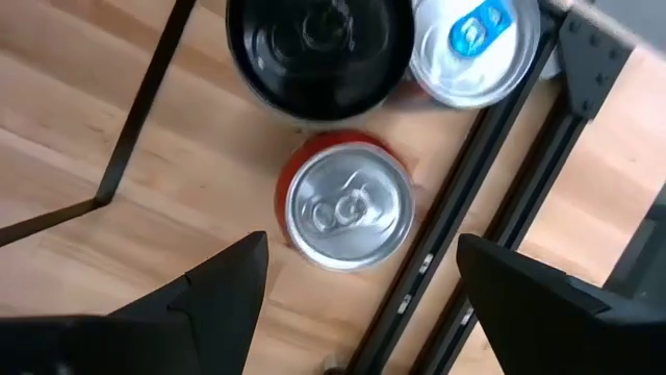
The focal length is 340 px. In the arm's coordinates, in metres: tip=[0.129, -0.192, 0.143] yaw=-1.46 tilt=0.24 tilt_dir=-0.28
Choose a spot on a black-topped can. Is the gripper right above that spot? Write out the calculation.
Black-topped can: at (316, 47)
Where the gripper would land: (335, 184)
Error right in the image ~ -0.017 m
Error up in the image ~ 0.060 m
Image right, in the arm's axes = (cos(yaw), sin(yaw)) = (cos(-1.46), sin(-1.46)) = (0.111, -0.994)
Image up, in the arm's axes = (-sin(yaw), cos(yaw)) = (0.994, 0.111)
Move = error right * image right + error up * image up = -0.017 * (0.111, -0.994) + 0.060 * (0.994, 0.111) = (0.058, 0.024) m
Target = tip + move = (0.129, -0.192) + (0.058, 0.024) = (0.187, -0.168) m
Length of the move = sqrt(0.058**2 + 0.024**2) = 0.063 m
Lined up (within 0.02 m)? 0.063 >= 0.02, so no
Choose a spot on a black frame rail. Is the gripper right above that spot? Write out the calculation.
Black frame rail: at (474, 166)
Where the gripper would land: (335, 184)
Error right in the image ~ 0.109 m
Error up in the image ~ 0.014 m
Image right, in the arm's axes = (cos(yaw), sin(yaw)) = (cos(-1.46), sin(-1.46)) = (0.111, -0.994)
Image up, in the arm's axes = (-sin(yaw), cos(yaw)) = (0.994, 0.111)
Move = error right * image right + error up * image up = 0.109 * (0.111, -0.994) + 0.014 * (0.994, 0.111) = (0.026, -0.107) m
Target = tip + move = (0.129, -0.192) + (0.026, -0.107) = (0.155, -0.299) m
Length of the move = sqrt(0.026**2 + (-0.107)**2) = 0.110 m
Lined up (within 0.02 m)? 0.110 >= 0.02, so no
